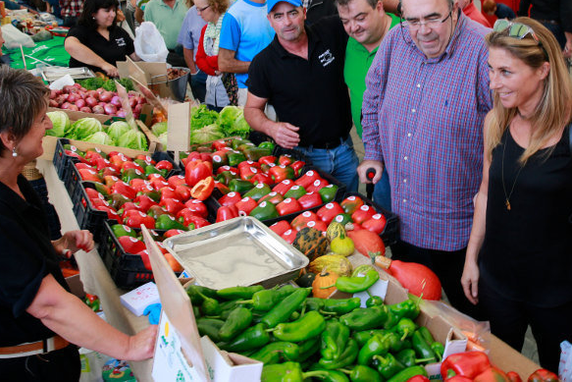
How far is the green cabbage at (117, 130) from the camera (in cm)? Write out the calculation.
Opposite edges: (109, 136), (126, 122)
True size ≈ 17.7 cm
Apparent size = √((126 - 109)² + (136 - 122)²) = 22 px
Focal length ≈ 540 px
Distance = focal length × true size / apparent size = 540 × 17.7 / 22 = 434.5 cm
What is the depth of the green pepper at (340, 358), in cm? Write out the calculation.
Opposite edges: (317, 367), (358, 344)
True size ≈ 14.2 cm
Apparent size = √((358 - 317)² + (367 - 344)²) = 47 px
Distance = focal length × true size / apparent size = 540 × 14.2 / 47 = 163.1 cm
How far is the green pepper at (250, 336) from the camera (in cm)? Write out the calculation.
Opposite edges: (227, 350), (268, 330)
True size ≈ 14.0 cm
Apparent size = √((268 - 227)² + (350 - 330)²) = 46 px
Distance = focal length × true size / apparent size = 540 × 14.0 / 46 = 164.3 cm
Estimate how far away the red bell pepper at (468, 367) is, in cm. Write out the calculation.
Opposite edges: (440, 366), (491, 365)
True size ≈ 14.8 cm
Apparent size = √((491 - 440)² + (366 - 365)²) = 51 px
Distance = focal length × true size / apparent size = 540 × 14.8 / 51 = 156.7 cm
